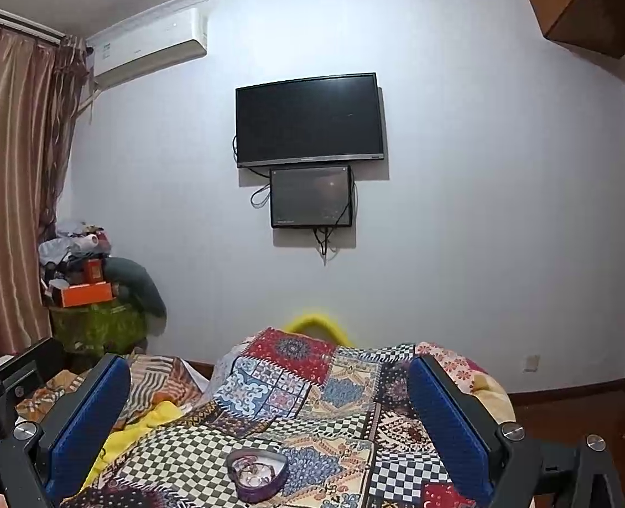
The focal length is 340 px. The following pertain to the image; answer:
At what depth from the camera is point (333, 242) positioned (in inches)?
66.33

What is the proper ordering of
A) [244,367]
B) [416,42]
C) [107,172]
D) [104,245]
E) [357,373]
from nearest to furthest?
[244,367]
[357,373]
[416,42]
[104,245]
[107,172]

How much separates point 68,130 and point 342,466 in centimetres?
251.8

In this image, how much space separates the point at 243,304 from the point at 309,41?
1.482 meters

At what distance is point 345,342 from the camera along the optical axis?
1695mm

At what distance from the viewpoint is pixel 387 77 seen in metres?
1.551

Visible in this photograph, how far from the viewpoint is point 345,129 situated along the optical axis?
5.085ft

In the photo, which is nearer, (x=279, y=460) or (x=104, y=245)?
(x=279, y=460)

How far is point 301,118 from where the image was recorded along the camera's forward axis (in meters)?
1.583

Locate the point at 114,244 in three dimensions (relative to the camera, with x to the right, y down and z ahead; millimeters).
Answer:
(-1258, -67, 1926)

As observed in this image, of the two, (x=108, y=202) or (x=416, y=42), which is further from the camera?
(x=108, y=202)

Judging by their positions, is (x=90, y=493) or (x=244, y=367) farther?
(x=244, y=367)

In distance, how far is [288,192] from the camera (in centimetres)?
162.4

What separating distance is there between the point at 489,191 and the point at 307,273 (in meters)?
1.011

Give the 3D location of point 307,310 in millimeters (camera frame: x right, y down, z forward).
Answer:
(-25, 290, 1744)

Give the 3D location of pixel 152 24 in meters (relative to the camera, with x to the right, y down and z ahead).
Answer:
(-0.937, -1.469, 1.621)

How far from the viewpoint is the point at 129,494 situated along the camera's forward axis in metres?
0.377

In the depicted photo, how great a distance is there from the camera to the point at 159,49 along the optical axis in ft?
5.339

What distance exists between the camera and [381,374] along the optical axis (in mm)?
929

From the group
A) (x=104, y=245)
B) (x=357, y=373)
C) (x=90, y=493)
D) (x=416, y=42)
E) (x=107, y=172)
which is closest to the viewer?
(x=90, y=493)

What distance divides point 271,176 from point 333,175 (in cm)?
30.4

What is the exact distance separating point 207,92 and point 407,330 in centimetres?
168.8

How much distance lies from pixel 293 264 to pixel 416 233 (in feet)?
2.074
